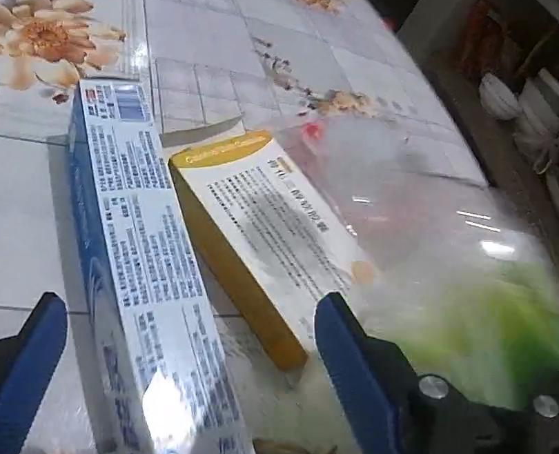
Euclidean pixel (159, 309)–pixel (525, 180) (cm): 90.2
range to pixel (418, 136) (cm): 40.7
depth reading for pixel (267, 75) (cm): 33.8
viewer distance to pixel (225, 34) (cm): 34.4
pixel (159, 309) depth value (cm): 14.1
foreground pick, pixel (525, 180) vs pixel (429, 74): pixel (525, 180)
